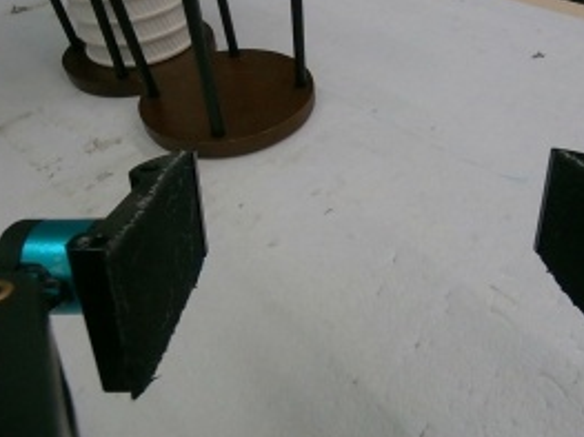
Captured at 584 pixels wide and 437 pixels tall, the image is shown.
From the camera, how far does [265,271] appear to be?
0.706 ft

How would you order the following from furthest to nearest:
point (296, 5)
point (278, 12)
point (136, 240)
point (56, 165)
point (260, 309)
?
1. point (278, 12)
2. point (56, 165)
3. point (296, 5)
4. point (260, 309)
5. point (136, 240)

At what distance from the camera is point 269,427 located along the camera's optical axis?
16.9 cm

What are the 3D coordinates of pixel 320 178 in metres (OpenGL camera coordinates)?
(0.016, 0.021, -0.253)

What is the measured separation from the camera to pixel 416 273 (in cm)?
20.6

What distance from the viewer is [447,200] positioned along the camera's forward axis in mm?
233

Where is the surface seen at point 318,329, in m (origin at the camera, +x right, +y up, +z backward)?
(0.011, -0.044, -0.193)

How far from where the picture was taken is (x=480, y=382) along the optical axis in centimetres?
17.0

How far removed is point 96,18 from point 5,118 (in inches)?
3.56

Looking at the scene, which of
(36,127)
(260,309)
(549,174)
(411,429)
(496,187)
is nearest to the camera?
(549,174)

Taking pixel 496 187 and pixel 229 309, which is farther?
pixel 496 187

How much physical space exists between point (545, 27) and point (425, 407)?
310mm

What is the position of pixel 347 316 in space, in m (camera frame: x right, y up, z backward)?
(0.023, -0.039, -0.195)

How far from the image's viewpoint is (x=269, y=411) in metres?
0.173

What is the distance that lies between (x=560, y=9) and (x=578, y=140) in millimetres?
176

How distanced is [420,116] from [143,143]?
165 mm

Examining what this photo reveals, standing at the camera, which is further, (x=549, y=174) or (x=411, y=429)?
(x=411, y=429)

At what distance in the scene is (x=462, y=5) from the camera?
0.384 metres

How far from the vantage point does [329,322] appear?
19.4 centimetres

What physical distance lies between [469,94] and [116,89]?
229 millimetres

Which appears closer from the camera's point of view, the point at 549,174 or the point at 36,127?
the point at 549,174

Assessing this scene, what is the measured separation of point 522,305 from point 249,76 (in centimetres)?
21.1

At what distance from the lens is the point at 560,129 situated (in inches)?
10.32
